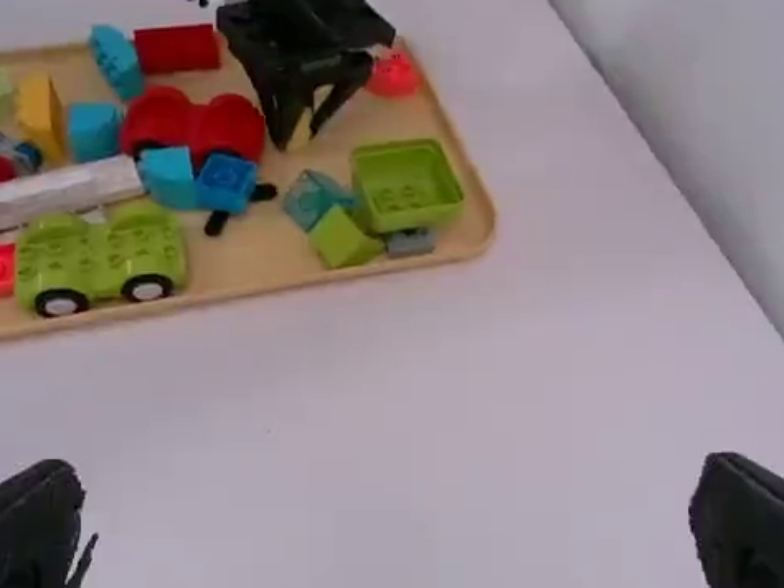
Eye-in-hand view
Q: If you want to line up with the car at [78, 263], is it a left or a right move?
A: Left.
Q: Would the hand remain short of the car at [78, 263] following a 20 centimetres forward move along its axis? Answer yes or no.
A: Yes.
Q: Give the lateral move that would center the gripper on the wooden tray at [261, 255]. A rough figure will do. Spell it out.
A: Left: eight centimetres.
Q: Must the jaws be moved left so they line up with the green block at [339, 240]? Answer yes or no.
A: Yes.
Q: What is the Euclidean distance from the gripper fingertips to the yellow block at [42, 119]? A rough figure will do. Spell it out.
A: Forty-three centimetres.
